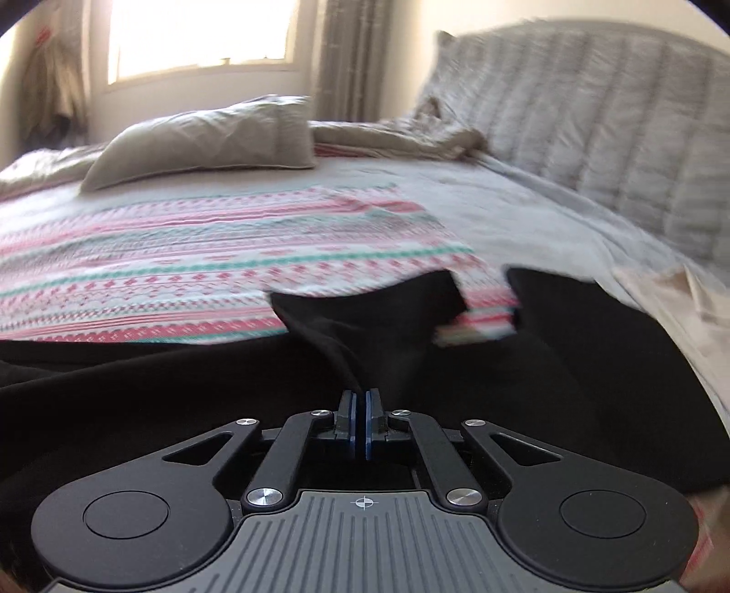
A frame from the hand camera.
I want to know how far point 482,311 is from point 498,377. (in inches) 5.6
I want to know how far point 465,37 is from the camera. (in inches) 42.8
Depth estimate for point 444,62, please. (in inches) 48.7
Please tell me the depth of point 428,236 as seen from the camera. (in inches) 18.6
